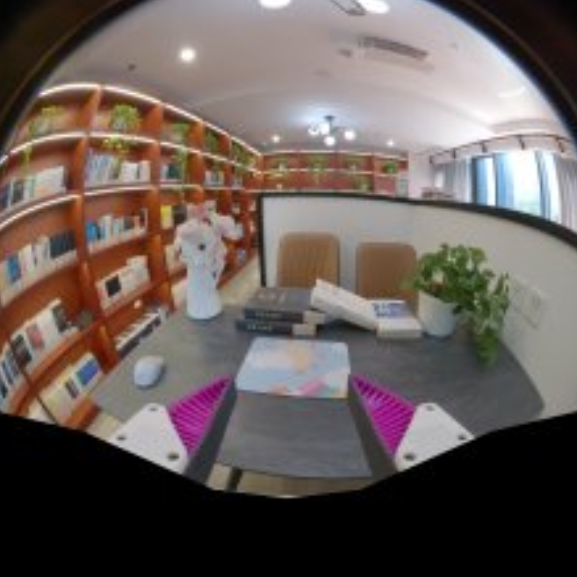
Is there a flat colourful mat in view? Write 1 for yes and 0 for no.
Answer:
1
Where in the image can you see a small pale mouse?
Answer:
(148, 372)
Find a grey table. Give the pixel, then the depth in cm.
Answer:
(288, 430), 35.2 cm
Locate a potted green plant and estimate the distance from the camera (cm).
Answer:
(467, 291), 46.6 cm
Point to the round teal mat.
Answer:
Not in view
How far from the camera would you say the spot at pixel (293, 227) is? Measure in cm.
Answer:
161.0
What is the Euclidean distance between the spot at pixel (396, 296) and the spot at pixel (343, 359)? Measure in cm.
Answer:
88.8
